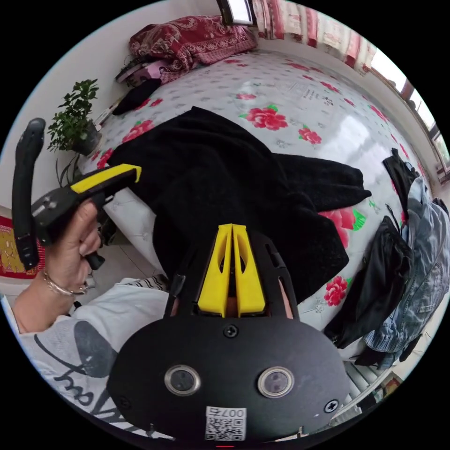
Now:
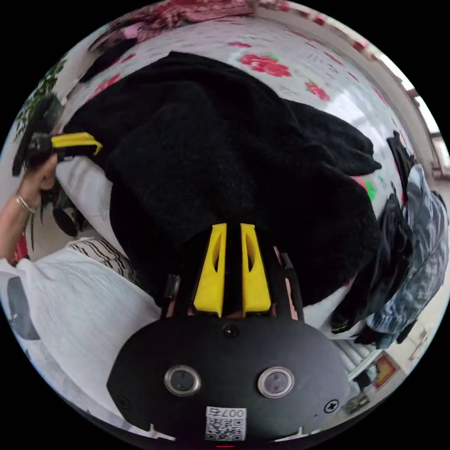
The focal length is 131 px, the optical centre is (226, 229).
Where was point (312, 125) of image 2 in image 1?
[299, 173]
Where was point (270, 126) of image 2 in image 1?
[262, 182]
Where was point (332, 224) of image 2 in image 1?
[301, 250]
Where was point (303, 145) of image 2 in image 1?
[285, 195]
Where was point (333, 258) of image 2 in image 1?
[301, 273]
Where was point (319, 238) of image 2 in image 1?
[292, 260]
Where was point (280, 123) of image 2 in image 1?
[270, 179]
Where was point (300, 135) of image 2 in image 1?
[284, 187]
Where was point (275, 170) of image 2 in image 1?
[264, 215]
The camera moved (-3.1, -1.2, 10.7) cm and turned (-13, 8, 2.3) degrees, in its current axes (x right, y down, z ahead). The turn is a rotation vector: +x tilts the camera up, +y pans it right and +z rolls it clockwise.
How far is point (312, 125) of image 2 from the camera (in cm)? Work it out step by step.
Same point in image 1: (299, 173)
Lens distortion: too large to triangulate
Depth by eye ≈ 19.6 cm
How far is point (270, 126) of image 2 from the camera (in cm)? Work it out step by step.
Same point in image 1: (262, 182)
Lens distortion: too large to triangulate
Depth by eye ≈ 17.7 cm
